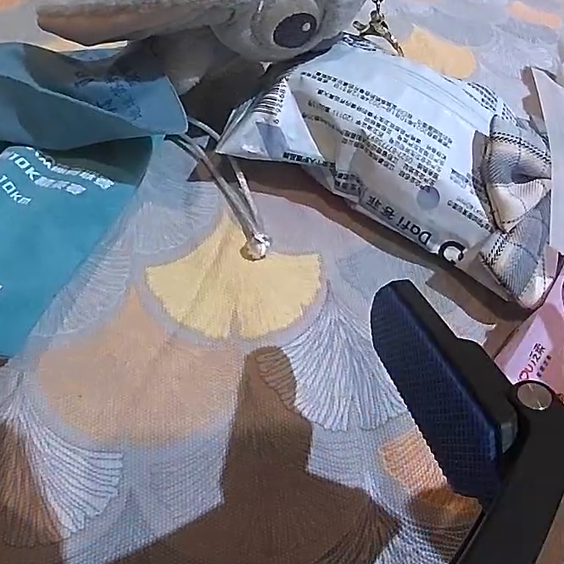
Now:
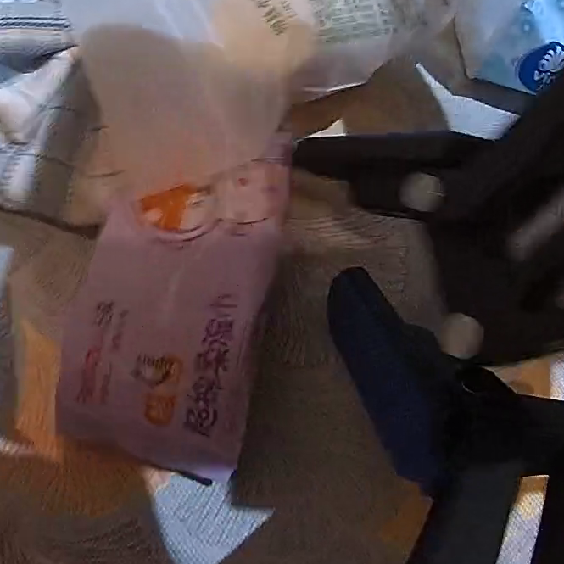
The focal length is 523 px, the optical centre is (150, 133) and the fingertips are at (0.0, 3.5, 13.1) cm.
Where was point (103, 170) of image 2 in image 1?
[550, 270]
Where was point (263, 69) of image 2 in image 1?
out of view
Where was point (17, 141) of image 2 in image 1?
[503, 228]
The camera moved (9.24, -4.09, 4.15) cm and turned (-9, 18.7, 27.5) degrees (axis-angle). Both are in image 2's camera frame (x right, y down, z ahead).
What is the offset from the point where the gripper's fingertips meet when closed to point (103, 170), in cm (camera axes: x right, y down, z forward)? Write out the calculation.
Same point in image 1: (550, 270)
Lens distortion: too large to triangulate
Depth by eye ≈ 12.3 cm
Right of the camera = (x - centre x) · depth / focal length = (103 - 150) · 12.3 / 523 = -1.1 cm
Down from the camera = (y - centre y) · depth / focal length = (170 - 133) · 12.3 / 523 = 0.9 cm
From the fingertips = (right, down, depth) - fingertips = (-1.1, 0.9, 12.3) - (0.0, 3.5, 13.1) = (-1.1, -2.6, -0.8) cm
Would closing now pinch that exact spot? no
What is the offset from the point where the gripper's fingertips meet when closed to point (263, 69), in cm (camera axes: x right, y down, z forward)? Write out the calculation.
Same point in image 1: out of view, so can't triangulate
Depth by eye ≈ 12.9 cm
Right of the camera = (x - centre x) · depth / focal length = (263 - 150) · 12.9 / 523 = 2.8 cm
Down from the camera = (y - centre y) · depth / focal length = (69 - 133) · 12.9 / 523 = -1.6 cm
From the fingertips = (right, down, depth) - fingertips = (2.8, -1.6, 12.9) - (0.0, 3.5, 13.1) = (2.8, -5.1, -0.2) cm
Would closing now pinch that exact spot? no
